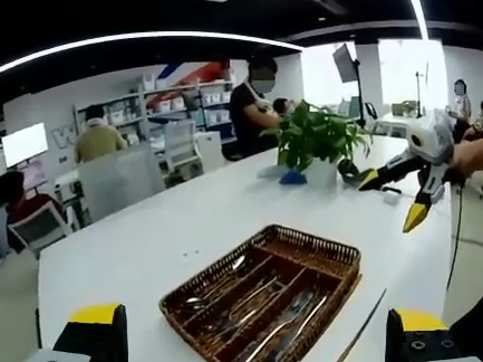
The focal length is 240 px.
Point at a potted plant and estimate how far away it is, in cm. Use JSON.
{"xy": [315, 135], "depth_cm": 79.4}
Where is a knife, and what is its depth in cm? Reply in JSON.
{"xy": [292, 335], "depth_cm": 34.9}
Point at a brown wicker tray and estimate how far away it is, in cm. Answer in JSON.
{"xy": [205, 314], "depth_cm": 37.7}
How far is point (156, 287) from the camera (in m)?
0.49
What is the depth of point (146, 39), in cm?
367.1
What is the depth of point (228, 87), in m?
5.98
